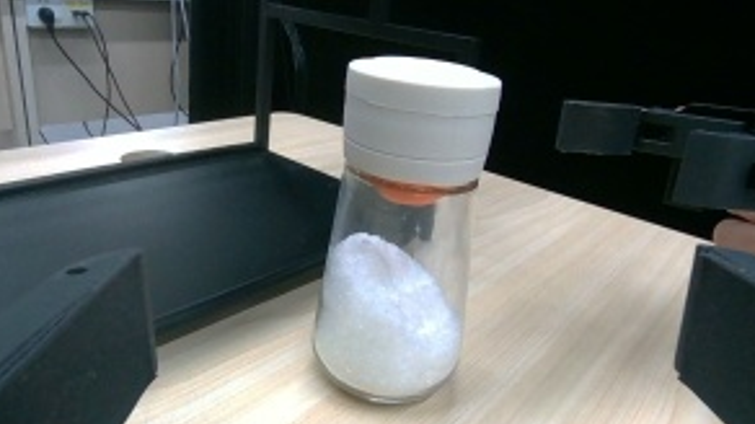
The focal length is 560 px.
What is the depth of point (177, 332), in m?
0.277
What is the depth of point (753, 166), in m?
0.210
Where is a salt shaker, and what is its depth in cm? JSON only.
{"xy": [420, 104], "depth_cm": 18.8}
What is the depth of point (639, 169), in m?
1.052
